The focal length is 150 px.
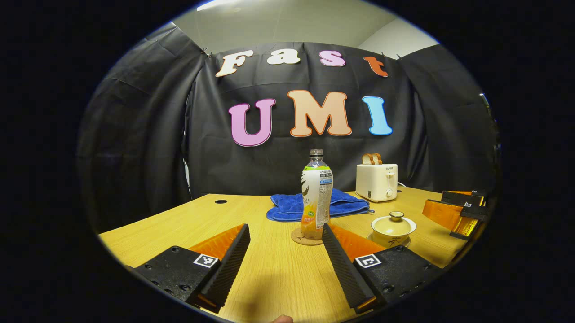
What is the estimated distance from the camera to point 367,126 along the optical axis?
0.713m

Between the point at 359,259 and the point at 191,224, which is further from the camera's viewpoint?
the point at 191,224

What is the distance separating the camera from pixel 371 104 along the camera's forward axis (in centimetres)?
70.5

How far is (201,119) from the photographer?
0.702 m

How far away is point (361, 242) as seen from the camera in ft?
0.292

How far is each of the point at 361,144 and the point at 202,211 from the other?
0.842m

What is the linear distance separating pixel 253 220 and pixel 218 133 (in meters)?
0.587

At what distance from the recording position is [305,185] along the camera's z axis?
0.837ft

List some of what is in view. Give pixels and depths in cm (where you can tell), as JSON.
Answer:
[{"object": "clear water bottle", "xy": [316, 193]}, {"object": "wooden table", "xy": [269, 269], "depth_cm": 17.3}, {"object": "round cork coaster", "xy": [305, 237], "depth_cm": 26.9}, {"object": "cream teacup", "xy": [392, 229], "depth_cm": 17.7}, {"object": "white toaster", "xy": [376, 181], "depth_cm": 46.0}]

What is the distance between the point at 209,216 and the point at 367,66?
1395 millimetres

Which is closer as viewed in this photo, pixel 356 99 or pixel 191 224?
pixel 191 224

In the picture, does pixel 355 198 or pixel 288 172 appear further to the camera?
pixel 288 172

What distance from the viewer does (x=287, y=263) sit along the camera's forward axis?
7.53 inches

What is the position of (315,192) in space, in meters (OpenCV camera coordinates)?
(0.049, 0.056, 0.248)

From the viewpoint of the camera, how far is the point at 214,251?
0.075m

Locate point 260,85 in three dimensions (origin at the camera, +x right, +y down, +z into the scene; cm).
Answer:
(-16.3, -54.5, 73.3)

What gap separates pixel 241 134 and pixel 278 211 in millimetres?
514

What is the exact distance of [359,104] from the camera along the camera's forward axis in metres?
0.728
